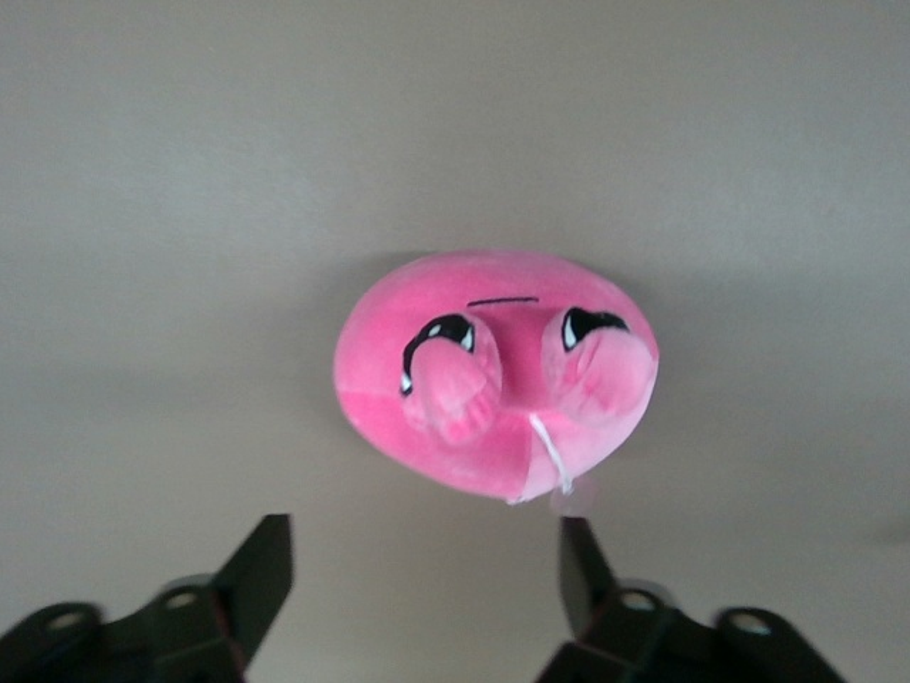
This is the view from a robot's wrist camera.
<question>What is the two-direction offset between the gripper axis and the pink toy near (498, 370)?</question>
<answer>Move 0.026 m right and 0.047 m up.</answer>
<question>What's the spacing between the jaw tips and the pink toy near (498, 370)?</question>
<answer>It's 0.089 m.</answer>
